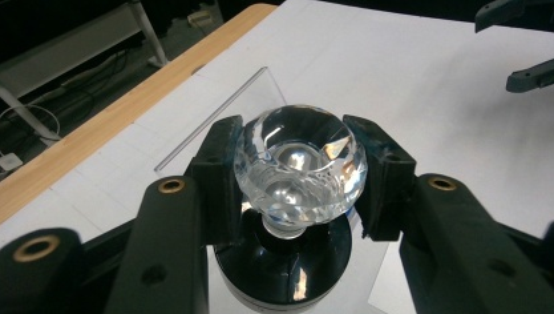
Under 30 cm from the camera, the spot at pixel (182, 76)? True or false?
false
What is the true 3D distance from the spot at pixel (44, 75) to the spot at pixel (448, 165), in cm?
about 167.7 cm
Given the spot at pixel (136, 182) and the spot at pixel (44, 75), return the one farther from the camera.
the spot at pixel (44, 75)
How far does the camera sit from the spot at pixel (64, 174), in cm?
about 36.1 cm
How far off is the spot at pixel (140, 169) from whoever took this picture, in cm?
about 33.0 cm
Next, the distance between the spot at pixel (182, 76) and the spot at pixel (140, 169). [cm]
about 20.2 cm
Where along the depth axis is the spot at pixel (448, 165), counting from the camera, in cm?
about 28.2 cm
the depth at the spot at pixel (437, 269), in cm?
about 6.2 cm
